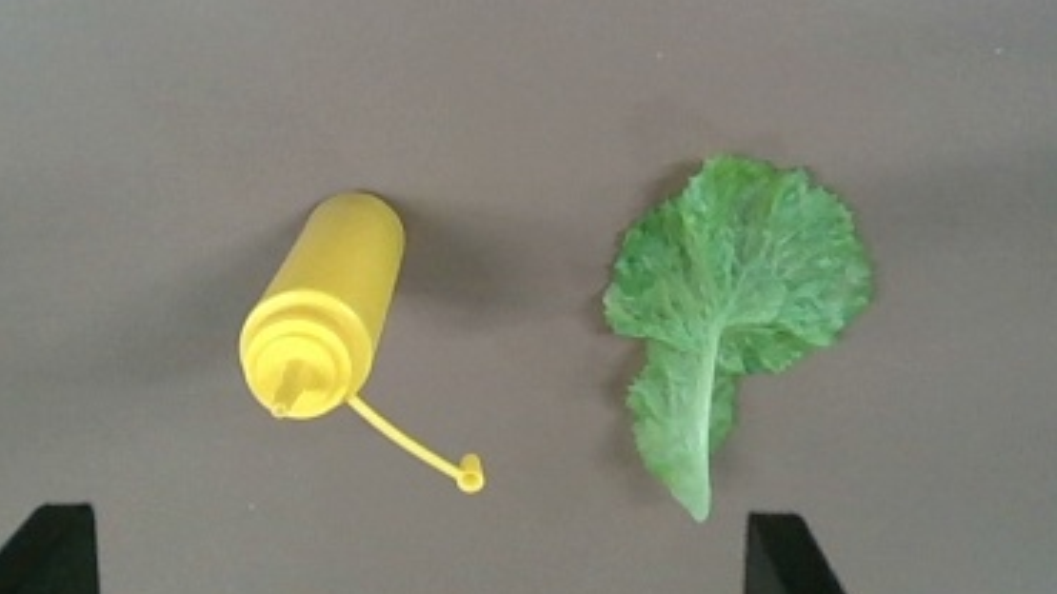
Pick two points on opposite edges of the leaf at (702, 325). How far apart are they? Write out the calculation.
Real size ~ 14.0 cm
Edge pixels: (633, 417), (811, 183)
Apparent size = sqrt((811 - 633)**2 + (417 - 183)**2) = 294 px
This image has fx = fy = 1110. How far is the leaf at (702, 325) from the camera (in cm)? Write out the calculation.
Distance from the camera = focal length * real size / apparent size = 1110 * 14.0 / 294 = 52.9 cm
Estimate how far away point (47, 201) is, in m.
0.52
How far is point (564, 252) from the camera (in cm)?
52.9
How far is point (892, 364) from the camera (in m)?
0.54
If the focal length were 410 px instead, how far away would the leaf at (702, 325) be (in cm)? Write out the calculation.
Distance from the camera = focal length * real size / apparent size = 410 * 14.0 / 294 = 19.5 cm
